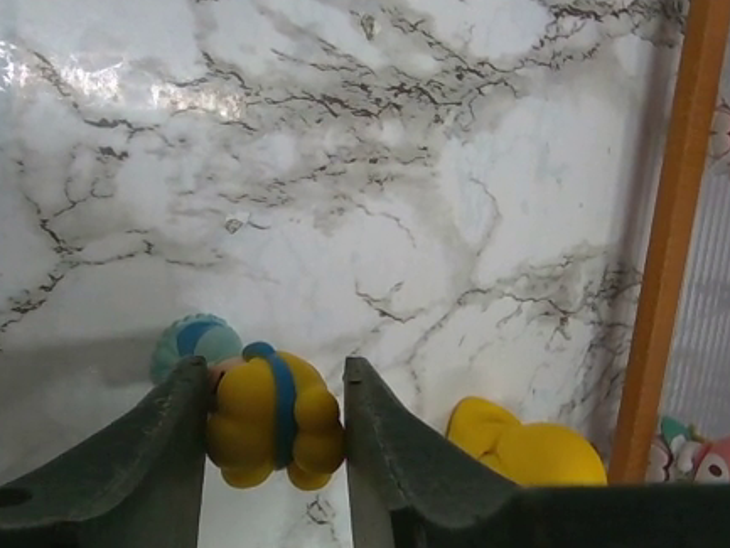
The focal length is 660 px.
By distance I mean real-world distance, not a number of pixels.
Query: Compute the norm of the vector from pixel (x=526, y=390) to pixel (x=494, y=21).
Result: 147 millimetres
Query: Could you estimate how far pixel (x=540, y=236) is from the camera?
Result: 268 millimetres
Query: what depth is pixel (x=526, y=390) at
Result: 283 millimetres
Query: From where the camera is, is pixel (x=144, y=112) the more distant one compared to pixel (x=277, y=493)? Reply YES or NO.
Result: NO
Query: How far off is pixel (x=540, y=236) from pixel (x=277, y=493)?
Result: 142 millimetres
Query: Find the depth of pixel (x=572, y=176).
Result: 274 millimetres
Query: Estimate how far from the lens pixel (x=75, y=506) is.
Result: 69 millimetres
